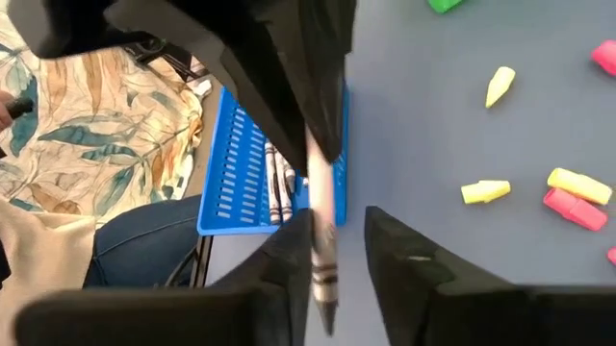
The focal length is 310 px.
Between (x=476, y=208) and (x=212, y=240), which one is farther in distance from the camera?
(x=212, y=240)

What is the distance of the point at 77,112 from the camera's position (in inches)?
59.04

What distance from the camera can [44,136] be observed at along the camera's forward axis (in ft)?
4.55

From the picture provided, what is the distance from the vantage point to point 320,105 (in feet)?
0.31

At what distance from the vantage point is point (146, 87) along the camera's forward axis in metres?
1.79

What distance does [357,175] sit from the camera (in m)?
0.25

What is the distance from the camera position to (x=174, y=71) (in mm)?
1959

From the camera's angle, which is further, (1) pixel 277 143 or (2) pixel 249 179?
(2) pixel 249 179

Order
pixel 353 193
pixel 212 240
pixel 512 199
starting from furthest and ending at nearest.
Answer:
pixel 212 240, pixel 353 193, pixel 512 199

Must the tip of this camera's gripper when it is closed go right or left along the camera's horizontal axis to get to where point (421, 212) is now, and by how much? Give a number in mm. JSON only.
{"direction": "right", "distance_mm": 65}

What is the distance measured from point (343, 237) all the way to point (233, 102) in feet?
0.53

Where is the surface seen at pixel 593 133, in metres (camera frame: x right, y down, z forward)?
(0.156, -0.021, 0.169)

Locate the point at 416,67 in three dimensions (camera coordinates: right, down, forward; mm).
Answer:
(86, -83, 247)

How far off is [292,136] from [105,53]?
1.97m

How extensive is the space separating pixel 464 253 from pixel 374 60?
0.573ft

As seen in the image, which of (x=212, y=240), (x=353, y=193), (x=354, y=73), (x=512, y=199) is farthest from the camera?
(x=212, y=240)

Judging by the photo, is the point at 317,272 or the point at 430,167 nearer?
the point at 317,272

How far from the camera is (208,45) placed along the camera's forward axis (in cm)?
9.5

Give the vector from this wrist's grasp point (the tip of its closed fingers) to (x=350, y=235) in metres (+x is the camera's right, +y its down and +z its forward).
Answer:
(0.022, 0.029, 0.124)

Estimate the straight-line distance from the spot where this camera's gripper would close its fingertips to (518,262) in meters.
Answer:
0.12

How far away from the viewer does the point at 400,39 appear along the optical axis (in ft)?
0.87

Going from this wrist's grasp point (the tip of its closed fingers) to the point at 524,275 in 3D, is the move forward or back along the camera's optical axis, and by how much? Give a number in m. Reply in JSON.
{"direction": "forward", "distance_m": 0.057}

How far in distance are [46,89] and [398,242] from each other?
1.85m

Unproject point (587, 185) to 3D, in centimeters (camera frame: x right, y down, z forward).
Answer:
(14.2, 0.7, 15.7)

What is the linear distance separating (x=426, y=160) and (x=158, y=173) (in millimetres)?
1806

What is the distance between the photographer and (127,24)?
94 mm

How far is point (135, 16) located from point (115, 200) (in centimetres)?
175.3
